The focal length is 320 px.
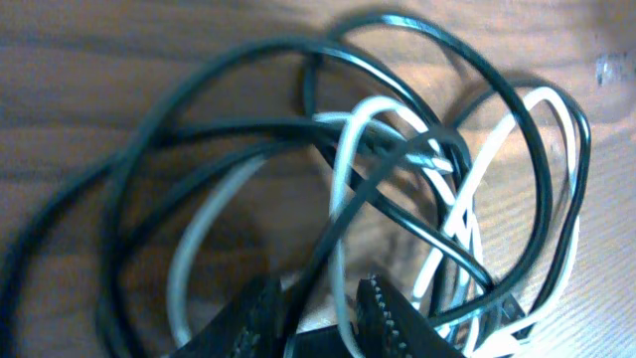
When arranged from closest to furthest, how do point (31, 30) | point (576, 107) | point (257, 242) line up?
point (31, 30)
point (257, 242)
point (576, 107)

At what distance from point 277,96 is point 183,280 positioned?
0.190 ft

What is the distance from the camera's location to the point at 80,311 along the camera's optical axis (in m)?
0.08

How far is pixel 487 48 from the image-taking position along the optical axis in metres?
0.14

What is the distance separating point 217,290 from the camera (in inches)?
3.60

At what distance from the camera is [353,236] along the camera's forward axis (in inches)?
4.37

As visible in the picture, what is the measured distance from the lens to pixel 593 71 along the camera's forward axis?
17.5 centimetres

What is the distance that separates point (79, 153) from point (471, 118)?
0.13m

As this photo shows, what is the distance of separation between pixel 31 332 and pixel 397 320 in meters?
0.08

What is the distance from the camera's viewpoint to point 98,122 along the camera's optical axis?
7.6 cm

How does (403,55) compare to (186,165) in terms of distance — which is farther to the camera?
(403,55)

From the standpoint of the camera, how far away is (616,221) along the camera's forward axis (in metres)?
0.20

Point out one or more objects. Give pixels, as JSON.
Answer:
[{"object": "thin white cord", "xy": [338, 199]}, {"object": "thin black cord", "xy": [398, 18]}]

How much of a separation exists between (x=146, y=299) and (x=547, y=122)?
7.27 inches

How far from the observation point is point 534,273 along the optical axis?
0.16 m

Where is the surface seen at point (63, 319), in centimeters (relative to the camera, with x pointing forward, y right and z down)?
(7.6, -6.1, 3.3)

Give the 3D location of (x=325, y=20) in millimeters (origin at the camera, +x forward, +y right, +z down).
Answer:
(101, 2, -50)

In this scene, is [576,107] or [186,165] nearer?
[186,165]
